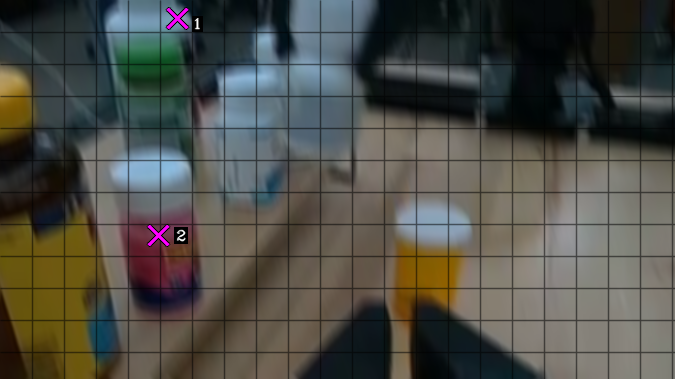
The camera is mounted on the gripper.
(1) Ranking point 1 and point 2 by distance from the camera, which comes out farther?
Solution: point 1
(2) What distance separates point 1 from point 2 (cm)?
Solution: 22.8
